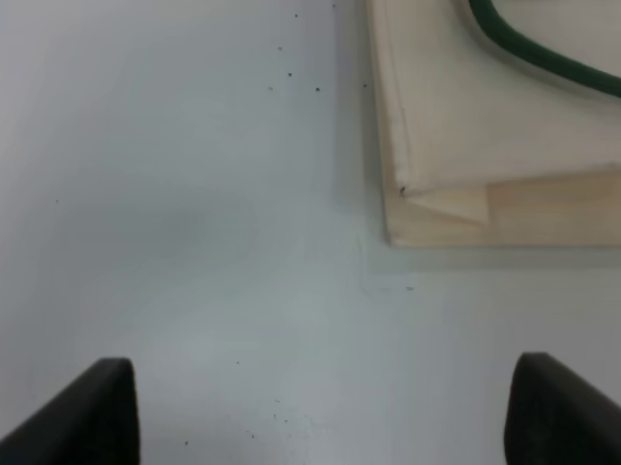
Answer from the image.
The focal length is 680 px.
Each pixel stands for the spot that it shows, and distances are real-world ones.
The distance separating pixel (9, 358) and pixel (144, 143) is roughly 6.1 in.
In camera coordinates, pixel (30, 322) has a depth of 15.0 in.
Between pixel (18, 123) and pixel (301, 319), the one that comes first in depth is pixel (301, 319).
The estimated depth of pixel (9, 358) from the camera is 14.5 in.
The direct distance between pixel (328, 208) and pixel (18, 123) works out to 8.4 in.
